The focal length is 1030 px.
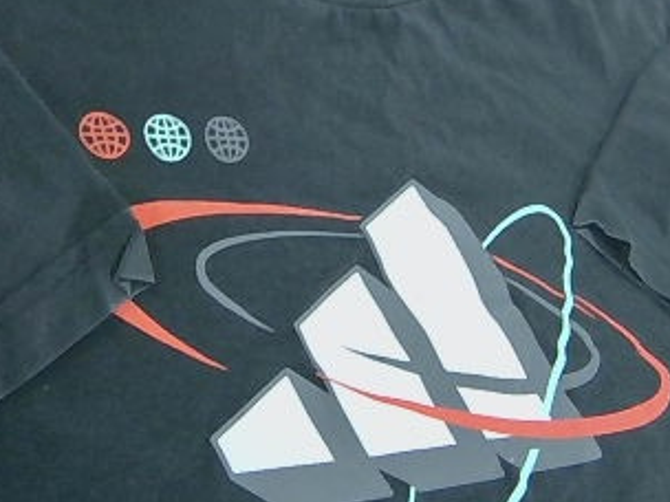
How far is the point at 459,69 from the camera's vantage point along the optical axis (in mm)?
437

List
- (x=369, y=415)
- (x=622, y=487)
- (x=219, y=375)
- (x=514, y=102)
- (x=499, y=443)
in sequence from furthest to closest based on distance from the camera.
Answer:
(x=514, y=102) → (x=622, y=487) → (x=499, y=443) → (x=369, y=415) → (x=219, y=375)

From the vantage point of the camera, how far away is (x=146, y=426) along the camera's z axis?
30.9 centimetres

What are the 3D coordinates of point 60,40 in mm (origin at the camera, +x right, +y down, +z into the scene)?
(-91, -69, 329)

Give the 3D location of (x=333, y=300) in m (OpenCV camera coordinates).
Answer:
(-0.001, 0.017, 0.363)

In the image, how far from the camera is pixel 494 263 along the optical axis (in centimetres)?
41.4

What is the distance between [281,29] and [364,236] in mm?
85

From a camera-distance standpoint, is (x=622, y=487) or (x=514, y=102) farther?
(x=514, y=102)

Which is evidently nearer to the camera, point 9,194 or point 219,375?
point 9,194

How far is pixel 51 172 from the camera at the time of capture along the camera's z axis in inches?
12.19

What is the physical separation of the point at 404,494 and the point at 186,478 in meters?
0.082

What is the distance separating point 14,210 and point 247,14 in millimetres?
125

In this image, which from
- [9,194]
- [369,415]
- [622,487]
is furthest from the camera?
[622,487]

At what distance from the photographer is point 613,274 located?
0.455 metres

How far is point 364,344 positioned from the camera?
0.365m

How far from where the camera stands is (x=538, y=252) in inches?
17.02

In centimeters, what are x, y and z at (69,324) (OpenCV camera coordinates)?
(-7.9, 2.2, 30.2)

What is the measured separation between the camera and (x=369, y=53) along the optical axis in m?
0.408

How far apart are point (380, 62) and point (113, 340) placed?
166 mm

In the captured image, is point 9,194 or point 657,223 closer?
point 9,194

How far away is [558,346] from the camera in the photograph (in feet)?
1.386

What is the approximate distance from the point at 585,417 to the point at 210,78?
19.9 cm

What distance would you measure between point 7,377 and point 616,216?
0.920ft
